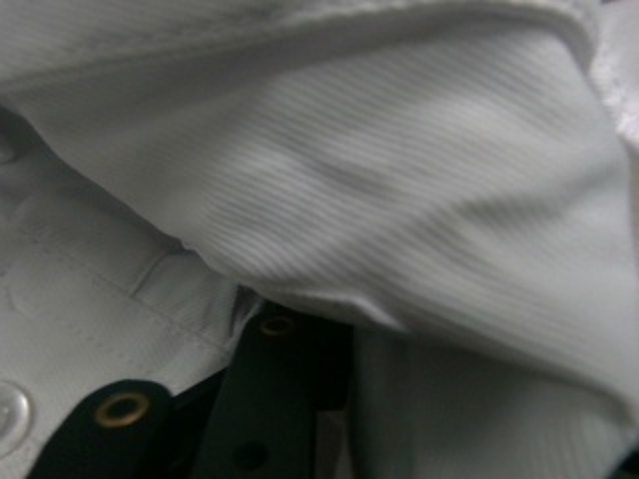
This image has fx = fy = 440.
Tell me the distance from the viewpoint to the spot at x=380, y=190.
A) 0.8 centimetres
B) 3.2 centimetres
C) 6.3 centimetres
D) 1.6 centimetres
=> C
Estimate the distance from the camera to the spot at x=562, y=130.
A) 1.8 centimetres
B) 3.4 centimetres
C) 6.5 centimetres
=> C
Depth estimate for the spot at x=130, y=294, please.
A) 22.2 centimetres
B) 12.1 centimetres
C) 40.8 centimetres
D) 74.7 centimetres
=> B
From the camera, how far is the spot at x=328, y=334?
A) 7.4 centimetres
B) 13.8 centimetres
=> A
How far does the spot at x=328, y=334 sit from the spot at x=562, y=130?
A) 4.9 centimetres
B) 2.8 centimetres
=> A
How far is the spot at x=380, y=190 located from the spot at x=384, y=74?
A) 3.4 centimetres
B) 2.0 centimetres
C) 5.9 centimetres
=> B
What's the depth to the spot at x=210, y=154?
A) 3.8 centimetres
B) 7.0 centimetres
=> B
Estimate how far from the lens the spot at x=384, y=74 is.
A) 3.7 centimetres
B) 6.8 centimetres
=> B
